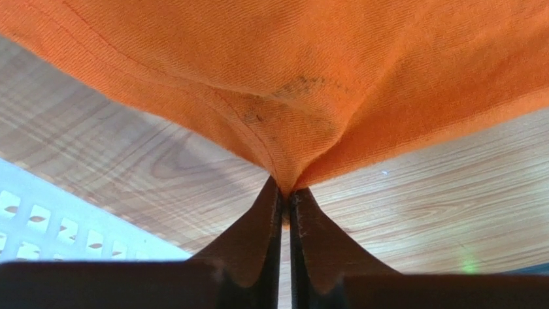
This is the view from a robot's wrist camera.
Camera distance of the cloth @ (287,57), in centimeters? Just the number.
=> 10.5
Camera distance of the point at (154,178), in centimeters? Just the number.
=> 16.2
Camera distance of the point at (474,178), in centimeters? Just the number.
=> 15.4
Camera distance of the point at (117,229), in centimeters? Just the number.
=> 16.7
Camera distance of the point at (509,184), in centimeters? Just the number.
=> 15.7
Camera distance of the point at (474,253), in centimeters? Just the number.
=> 20.6
